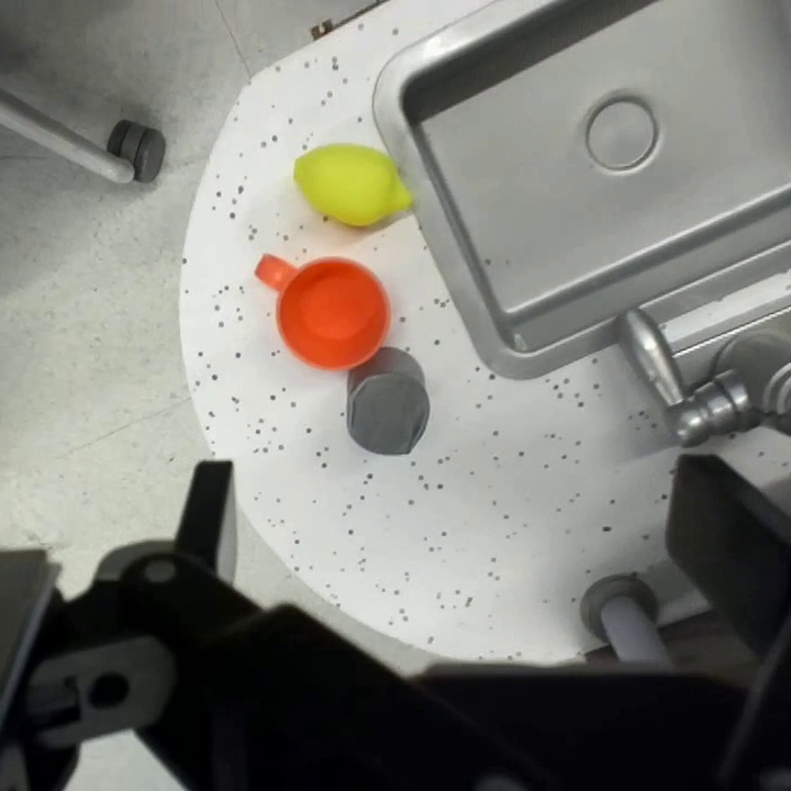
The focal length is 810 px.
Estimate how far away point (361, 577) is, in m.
0.489
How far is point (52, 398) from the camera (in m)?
1.064
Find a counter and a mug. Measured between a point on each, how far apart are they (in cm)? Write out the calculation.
Counter: at (519, 485), depth: about 46.1 cm
Mug: at (332, 314), depth: about 43.1 cm
Difference in the image plane: about 14.3 cm
Depth difference = 46.1 - 43.1 = 3.0 cm
Distance = sqrt(difference in the image plane^2 + depth difference^2) = sqrt(14.3^2 + 3.0^2) = 14.6 cm
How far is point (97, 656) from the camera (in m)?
0.112
